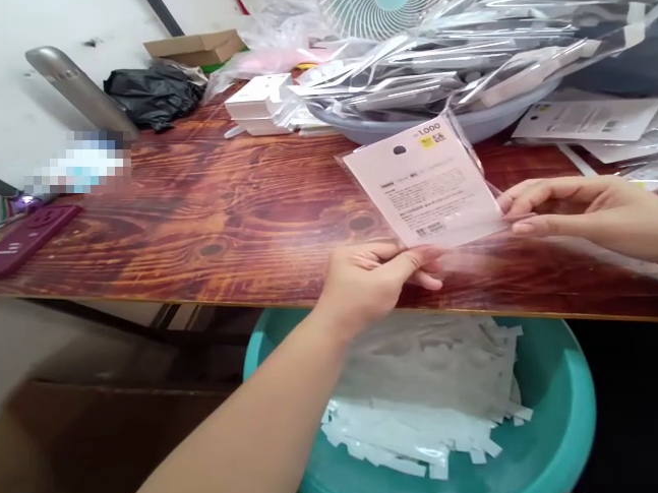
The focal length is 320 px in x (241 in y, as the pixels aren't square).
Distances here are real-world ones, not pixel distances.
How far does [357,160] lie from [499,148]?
0.921ft

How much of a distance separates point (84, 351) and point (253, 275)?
2.155 feet

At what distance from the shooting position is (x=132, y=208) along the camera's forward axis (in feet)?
1.727

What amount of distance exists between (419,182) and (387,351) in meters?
0.284

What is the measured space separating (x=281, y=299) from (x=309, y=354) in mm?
97

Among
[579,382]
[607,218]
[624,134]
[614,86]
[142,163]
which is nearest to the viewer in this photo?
[607,218]

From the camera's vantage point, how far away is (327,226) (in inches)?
15.43

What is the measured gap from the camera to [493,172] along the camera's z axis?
14.90 inches

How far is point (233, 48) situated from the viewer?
2.456 ft

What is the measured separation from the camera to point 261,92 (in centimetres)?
53.0

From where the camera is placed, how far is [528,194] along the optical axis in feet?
0.779

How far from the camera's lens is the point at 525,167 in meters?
0.369

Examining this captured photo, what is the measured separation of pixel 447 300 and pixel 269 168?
1.221 ft

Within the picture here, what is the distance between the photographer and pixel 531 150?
1.256 ft

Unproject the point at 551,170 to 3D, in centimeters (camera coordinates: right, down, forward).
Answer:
(26.9, -12.0, 35.4)

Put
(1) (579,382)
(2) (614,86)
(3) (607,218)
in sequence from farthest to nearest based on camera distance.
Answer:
(2) (614,86) > (1) (579,382) > (3) (607,218)

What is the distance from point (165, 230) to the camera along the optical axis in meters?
0.465

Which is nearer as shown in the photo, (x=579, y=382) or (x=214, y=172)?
(x=579, y=382)

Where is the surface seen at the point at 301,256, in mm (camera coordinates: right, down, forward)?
(-30, 13, 372)

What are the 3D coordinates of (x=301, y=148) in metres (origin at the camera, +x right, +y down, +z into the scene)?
(-0.048, -0.226, 0.526)

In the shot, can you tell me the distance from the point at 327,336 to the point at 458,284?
0.135m

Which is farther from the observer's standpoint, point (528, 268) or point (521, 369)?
point (521, 369)
